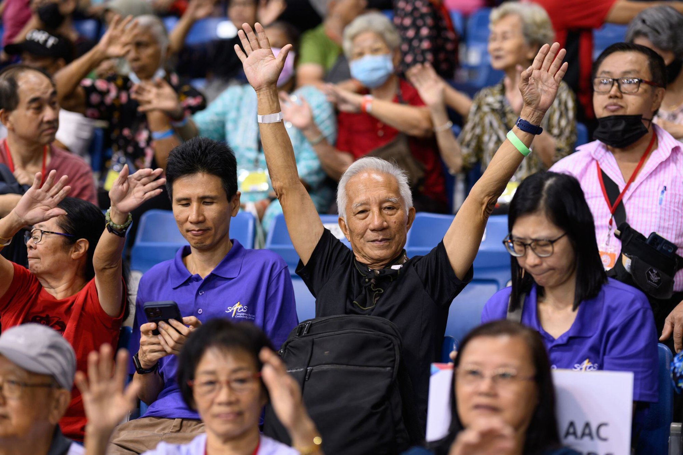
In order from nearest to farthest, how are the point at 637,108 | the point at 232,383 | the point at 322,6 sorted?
the point at 232,383
the point at 637,108
the point at 322,6

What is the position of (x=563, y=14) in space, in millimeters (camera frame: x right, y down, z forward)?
(1470, -1414, 10797)

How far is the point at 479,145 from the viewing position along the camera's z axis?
31.7 ft

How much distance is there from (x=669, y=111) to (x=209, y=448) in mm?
4600

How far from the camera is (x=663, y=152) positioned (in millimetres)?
6871

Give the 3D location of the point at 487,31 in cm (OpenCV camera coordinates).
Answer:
(121, -162, 1349)

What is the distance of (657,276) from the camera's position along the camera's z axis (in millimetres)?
6328

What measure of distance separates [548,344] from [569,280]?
228 millimetres

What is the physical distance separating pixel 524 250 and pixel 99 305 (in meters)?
1.77

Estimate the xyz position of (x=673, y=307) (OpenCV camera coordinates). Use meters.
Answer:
(1.37, 0.33, 6.72)

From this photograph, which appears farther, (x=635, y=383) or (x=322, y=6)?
(x=322, y=6)

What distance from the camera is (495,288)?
7687 millimetres

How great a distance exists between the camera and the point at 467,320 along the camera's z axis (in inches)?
288

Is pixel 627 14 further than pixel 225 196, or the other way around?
pixel 627 14

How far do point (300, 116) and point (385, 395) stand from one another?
4.85 m

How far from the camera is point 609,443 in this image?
14.6 feet

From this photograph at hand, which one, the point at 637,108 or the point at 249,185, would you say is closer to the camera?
the point at 637,108

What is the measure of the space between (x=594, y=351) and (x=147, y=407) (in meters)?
1.94

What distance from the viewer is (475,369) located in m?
4.27

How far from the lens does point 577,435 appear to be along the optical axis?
4.48 meters

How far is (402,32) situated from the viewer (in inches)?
448

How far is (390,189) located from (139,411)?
1339 millimetres

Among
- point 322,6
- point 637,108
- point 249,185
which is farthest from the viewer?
point 322,6
